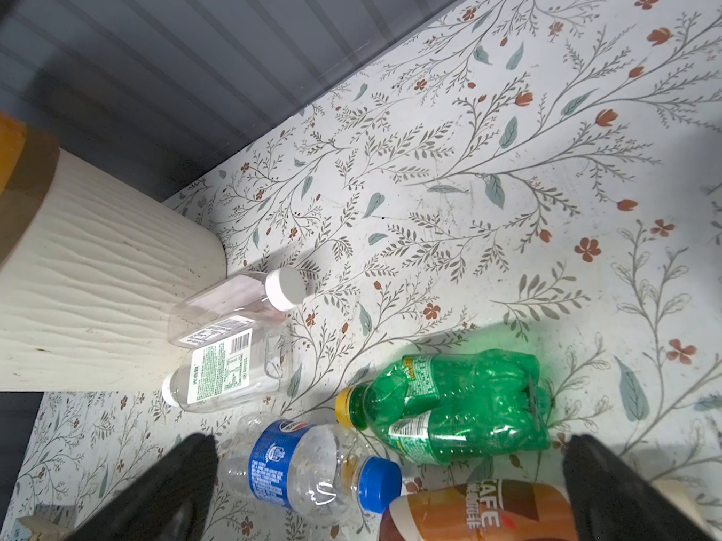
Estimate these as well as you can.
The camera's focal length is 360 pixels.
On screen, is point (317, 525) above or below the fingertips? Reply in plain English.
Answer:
Point (317, 525) appears below the fingertips in the shot.
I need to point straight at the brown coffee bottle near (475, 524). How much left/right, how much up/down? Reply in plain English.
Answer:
Along its own axes, the gripper should go toward the brown coffee bottle near (475, 524) by 1.6 inches right and 4.7 inches down.
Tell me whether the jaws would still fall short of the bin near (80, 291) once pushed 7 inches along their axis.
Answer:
yep
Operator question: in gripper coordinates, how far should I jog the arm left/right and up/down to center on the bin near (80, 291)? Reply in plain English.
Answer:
Aligning the claw with the bin near (80, 291) in gripper coordinates takes 11.6 inches left and 3.7 inches down.
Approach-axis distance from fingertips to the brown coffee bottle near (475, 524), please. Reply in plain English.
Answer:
The approach depth from the fingertips to the brown coffee bottle near (475, 524) is about 1.9 inches.
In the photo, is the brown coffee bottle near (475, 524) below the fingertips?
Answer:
Yep.
